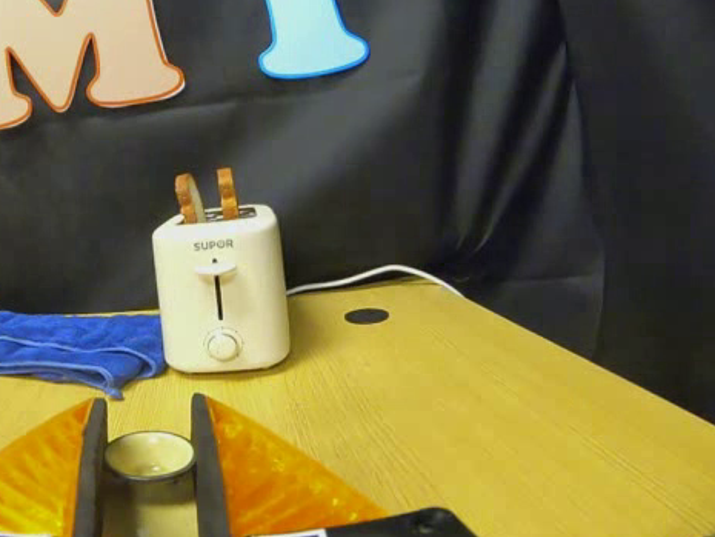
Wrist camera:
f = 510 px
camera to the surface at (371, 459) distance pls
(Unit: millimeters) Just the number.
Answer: 338
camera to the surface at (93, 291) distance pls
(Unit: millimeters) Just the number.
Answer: 729
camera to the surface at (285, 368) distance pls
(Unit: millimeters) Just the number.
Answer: 499
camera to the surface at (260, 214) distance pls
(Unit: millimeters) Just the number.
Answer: 530
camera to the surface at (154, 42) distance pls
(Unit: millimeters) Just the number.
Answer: 649
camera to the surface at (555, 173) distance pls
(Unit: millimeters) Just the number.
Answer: 767
